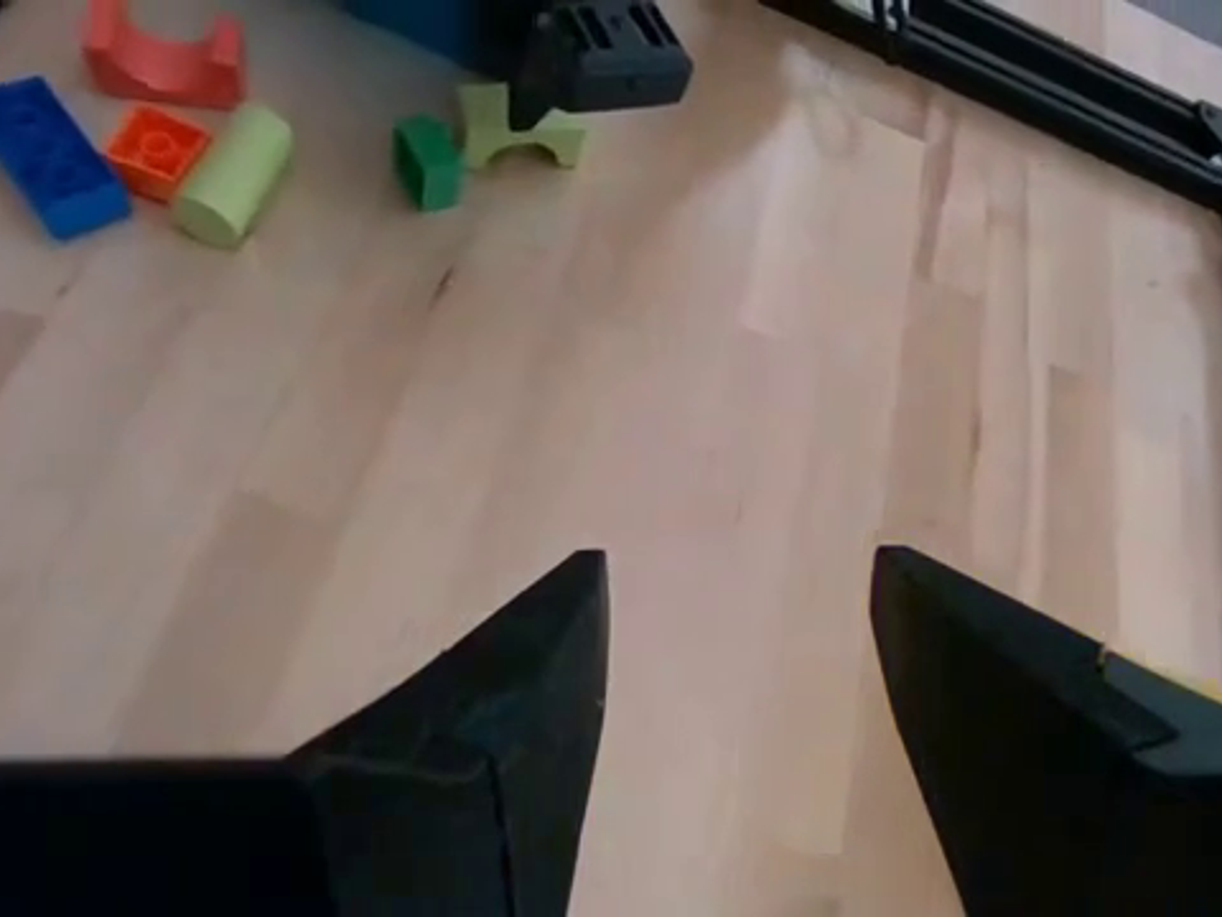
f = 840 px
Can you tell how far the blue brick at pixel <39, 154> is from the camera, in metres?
0.332 metres
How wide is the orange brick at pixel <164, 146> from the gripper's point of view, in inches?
1.4 inches
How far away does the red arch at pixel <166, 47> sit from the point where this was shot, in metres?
0.370 metres
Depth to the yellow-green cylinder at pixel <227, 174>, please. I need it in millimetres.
351 millimetres
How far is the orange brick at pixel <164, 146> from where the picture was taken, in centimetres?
35.2 centimetres
